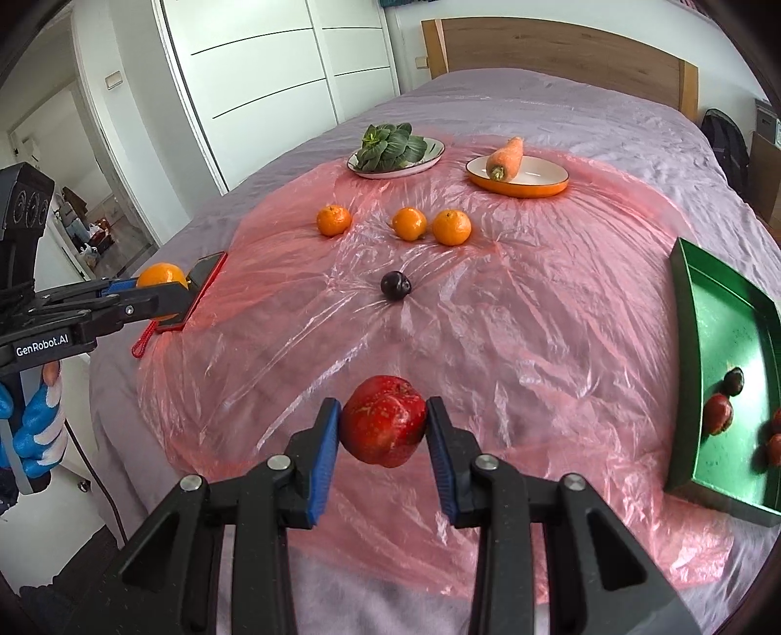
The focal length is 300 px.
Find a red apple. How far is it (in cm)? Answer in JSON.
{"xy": [383, 417], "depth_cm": 10.1}
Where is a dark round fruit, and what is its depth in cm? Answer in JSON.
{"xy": [394, 285], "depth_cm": 27.4}
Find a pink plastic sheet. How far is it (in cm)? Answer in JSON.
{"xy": [541, 327], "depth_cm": 21.5}
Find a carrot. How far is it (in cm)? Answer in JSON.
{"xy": [503, 166], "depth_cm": 36.9}
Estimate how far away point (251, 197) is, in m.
0.546
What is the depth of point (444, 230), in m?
0.313
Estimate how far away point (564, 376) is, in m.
0.186
